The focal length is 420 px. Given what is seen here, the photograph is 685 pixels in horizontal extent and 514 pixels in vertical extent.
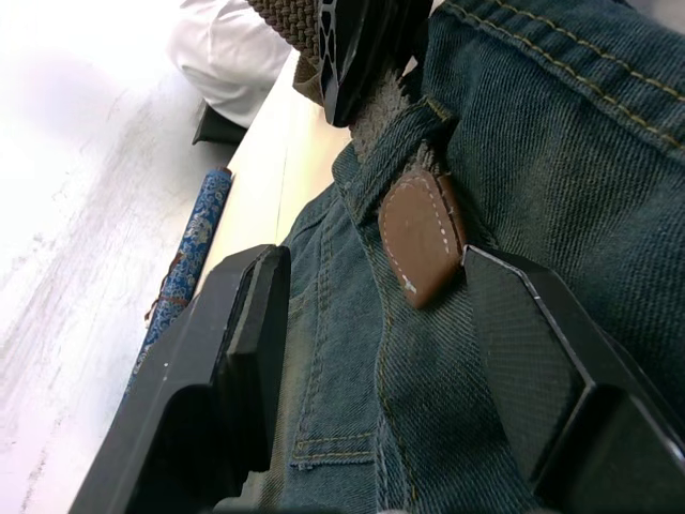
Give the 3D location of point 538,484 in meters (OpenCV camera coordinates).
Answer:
(0.030, 0.034, 0.062)

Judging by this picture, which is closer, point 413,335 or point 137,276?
point 413,335

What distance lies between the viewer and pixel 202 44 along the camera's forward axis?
824 millimetres

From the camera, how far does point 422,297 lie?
11.0cm

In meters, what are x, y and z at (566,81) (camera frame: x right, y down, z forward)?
(0.051, -0.038, 0.092)

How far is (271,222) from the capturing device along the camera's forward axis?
0.402m

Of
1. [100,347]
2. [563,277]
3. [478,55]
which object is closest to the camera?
[563,277]

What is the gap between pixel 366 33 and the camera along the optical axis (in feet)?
0.454

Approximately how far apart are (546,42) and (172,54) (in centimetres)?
93.1

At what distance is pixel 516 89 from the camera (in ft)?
0.339

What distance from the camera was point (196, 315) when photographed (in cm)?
6.2

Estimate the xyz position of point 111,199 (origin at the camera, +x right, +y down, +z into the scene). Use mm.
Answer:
(-408, -97, 766)

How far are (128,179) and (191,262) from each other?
30.2cm

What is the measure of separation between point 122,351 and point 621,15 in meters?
0.689

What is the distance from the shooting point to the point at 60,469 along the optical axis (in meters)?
0.513

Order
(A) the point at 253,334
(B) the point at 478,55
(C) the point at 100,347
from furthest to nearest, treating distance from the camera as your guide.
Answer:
(C) the point at 100,347 → (B) the point at 478,55 → (A) the point at 253,334

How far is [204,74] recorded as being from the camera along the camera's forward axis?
860mm

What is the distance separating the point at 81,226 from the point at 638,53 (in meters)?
0.798

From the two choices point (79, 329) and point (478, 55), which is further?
point (79, 329)

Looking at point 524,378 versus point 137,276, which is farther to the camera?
point 137,276

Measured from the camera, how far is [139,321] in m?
0.667

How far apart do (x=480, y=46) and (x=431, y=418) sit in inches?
3.89

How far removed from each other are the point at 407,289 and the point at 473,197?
2.9 centimetres
